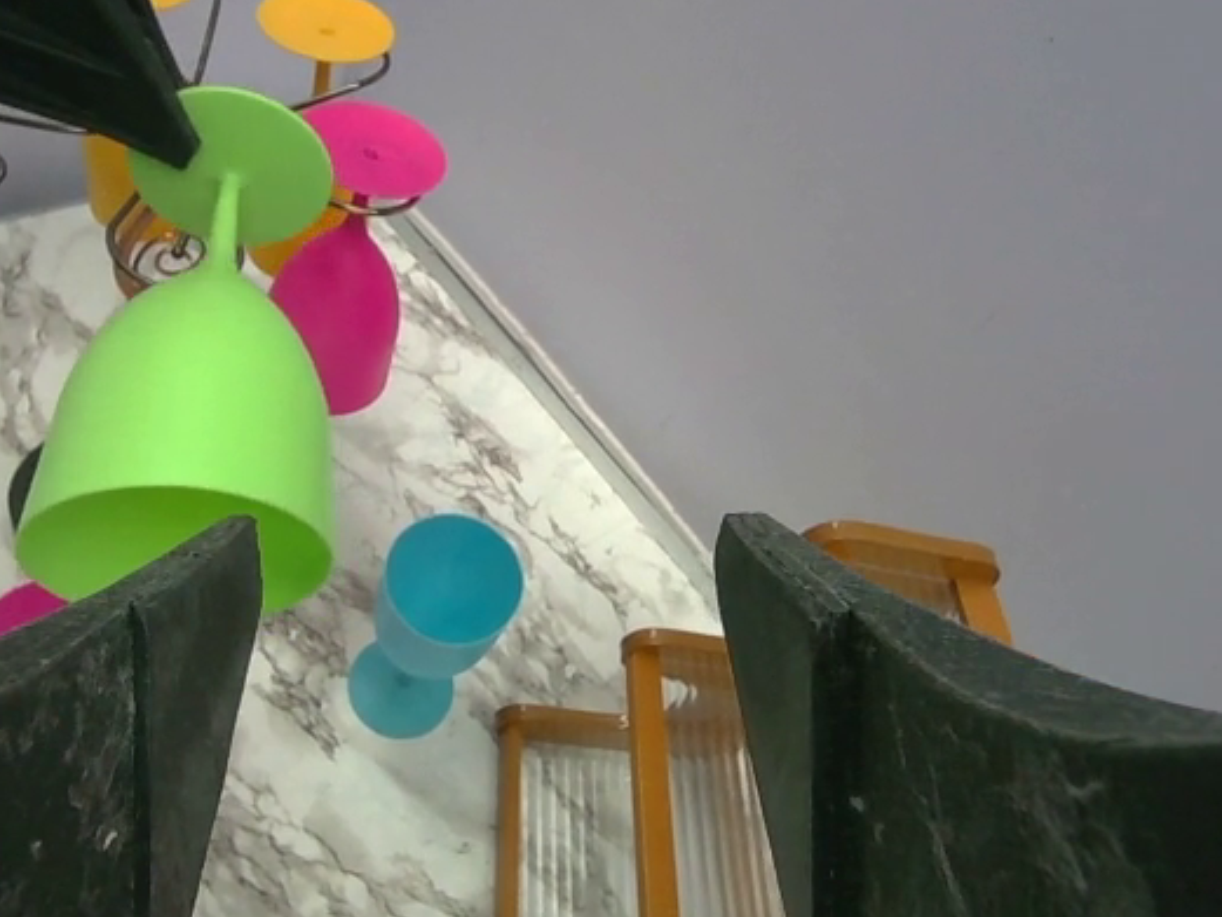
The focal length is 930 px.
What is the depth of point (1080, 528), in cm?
56.4
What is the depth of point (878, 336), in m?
0.622
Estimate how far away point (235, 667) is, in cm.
13.3
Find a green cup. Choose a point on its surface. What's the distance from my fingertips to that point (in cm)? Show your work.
Where the fingertips would meet: pixel (489, 528), depth ≈ 14.9 cm
Green cup: pixel (191, 420), depth ≈ 23.6 cm
Ahead = object depth − fingertip depth = 23.6 − 14.9 = 8.7 cm
Right of the fingertips ≈ -8.1 cm
Down from the fingertips ≈ -1.7 cm
Straight-line distance = √(ahead² + right² + down²) = √(8.7² + (-8.1)² + (-1.7)²) = 12.0 cm
